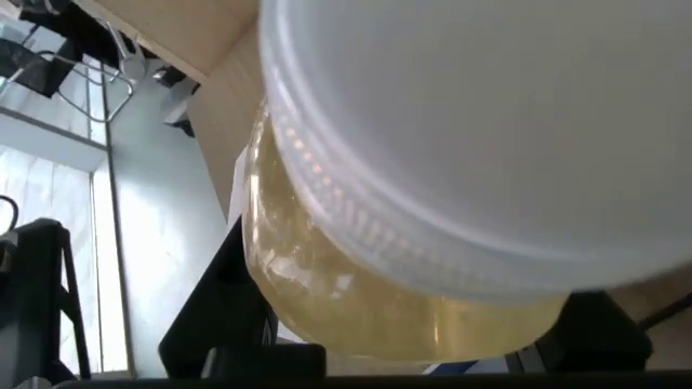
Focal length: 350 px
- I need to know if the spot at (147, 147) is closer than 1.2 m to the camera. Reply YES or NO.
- NO.
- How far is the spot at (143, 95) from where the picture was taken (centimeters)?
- 240.3 cm.
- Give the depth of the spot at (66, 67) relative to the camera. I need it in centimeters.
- 215.3 cm.
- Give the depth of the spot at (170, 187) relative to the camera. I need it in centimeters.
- 184.6 cm.
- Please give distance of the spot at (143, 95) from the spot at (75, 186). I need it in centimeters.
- 73.9 cm.
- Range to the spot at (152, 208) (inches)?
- 73.7 in.
